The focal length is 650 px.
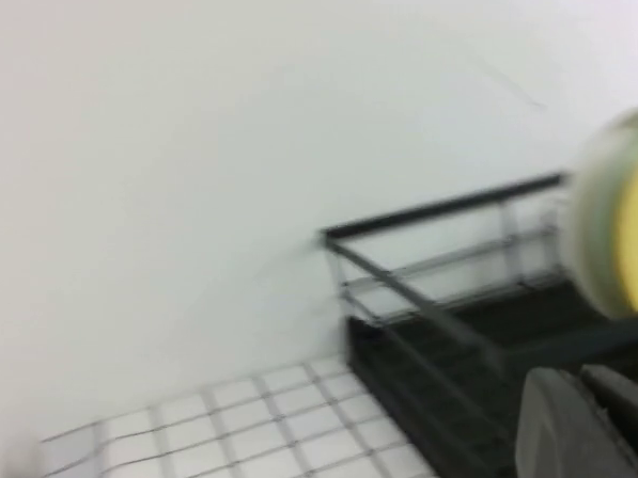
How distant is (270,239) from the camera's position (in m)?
0.52

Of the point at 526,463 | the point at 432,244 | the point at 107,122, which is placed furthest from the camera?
the point at 432,244

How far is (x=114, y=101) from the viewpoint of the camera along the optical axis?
45.4cm

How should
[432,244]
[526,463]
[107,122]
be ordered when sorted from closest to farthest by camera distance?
1. [526,463]
2. [107,122]
3. [432,244]

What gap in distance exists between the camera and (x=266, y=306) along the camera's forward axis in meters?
0.54

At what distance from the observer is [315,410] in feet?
1.65

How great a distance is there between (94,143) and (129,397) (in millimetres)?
204

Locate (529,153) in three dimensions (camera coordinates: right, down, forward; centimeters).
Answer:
(19.0, -7.8, 59.0)

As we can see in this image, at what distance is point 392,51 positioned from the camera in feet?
1.69

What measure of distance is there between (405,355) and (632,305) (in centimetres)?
17.6

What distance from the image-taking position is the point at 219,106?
48.0cm

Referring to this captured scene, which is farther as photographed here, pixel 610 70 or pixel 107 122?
pixel 610 70

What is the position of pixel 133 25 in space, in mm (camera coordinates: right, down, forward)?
(-125, -144, 445)

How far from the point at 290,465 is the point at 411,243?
8.93 inches

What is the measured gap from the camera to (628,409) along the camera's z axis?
0.10m

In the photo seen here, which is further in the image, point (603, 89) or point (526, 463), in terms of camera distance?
point (603, 89)

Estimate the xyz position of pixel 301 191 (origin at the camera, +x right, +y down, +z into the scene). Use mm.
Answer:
(-14, -38, 522)

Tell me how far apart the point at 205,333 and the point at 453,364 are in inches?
7.98

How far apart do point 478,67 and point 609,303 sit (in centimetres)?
21.8

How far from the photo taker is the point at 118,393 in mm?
517

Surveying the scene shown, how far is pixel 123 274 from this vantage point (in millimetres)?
491

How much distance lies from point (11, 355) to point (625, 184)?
46.0 cm
